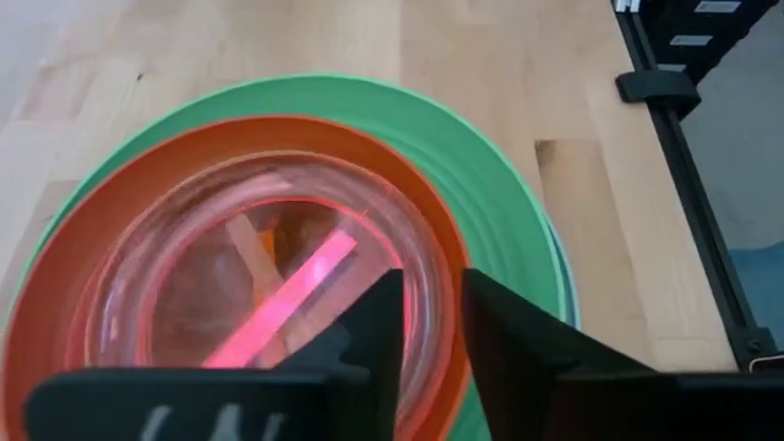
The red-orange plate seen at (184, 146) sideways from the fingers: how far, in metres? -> I need to move sideways to line up with the red-orange plate seen at (184, 146), and the move is 0.118 m left.
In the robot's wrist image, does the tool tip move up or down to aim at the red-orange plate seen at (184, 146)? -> To aim directly at the red-orange plate seen at (184, 146), the end effector must shift, in its own camera frame, up.
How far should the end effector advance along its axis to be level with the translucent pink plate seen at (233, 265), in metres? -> To be level with the translucent pink plate seen at (233, 265), the gripper must still advance 0.077 m.
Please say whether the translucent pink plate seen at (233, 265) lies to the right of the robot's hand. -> Nope.
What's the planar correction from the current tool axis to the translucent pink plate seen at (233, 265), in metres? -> The sideways and vertical offset from the gripper's axis to the translucent pink plate seen at (233, 265) is 0.089 m left and 0.029 m down.
